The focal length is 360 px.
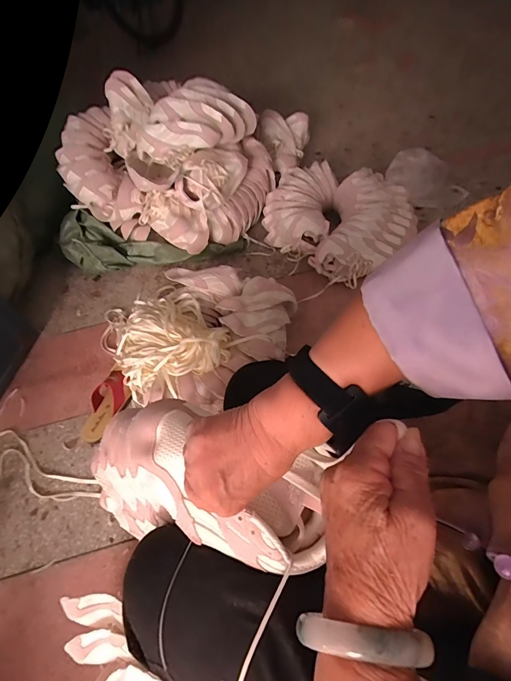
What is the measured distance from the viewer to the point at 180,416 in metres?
0.380

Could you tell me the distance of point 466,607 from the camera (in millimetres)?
226

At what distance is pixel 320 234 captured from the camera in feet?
3.698

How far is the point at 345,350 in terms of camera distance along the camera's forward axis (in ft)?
0.793

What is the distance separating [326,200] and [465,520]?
123.3 cm

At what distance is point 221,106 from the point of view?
107.4 centimetres

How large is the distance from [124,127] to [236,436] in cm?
119.3

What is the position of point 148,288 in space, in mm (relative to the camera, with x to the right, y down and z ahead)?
(-360, -174, 1212)

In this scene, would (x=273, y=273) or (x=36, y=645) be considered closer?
(x=36, y=645)

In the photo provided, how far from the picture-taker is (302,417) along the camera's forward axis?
0.824 feet

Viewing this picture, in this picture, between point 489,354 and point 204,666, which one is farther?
point 204,666

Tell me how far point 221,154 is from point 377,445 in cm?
116.8

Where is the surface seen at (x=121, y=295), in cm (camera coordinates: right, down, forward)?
(-45.0, -15.2, 121.2)

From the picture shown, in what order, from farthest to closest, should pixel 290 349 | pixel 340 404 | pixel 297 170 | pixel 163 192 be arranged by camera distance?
pixel 297 170, pixel 163 192, pixel 290 349, pixel 340 404

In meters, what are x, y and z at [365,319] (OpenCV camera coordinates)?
(0.072, -0.014, 0.236)

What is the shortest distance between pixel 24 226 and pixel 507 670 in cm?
145.6

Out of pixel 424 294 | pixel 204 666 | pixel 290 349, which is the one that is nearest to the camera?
pixel 424 294

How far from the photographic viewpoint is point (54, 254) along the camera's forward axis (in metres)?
1.260

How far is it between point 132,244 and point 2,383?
585mm

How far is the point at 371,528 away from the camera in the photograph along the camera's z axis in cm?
18.2

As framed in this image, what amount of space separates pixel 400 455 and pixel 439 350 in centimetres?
6.9

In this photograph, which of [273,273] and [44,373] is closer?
[44,373]

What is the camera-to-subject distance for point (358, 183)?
127.3 cm
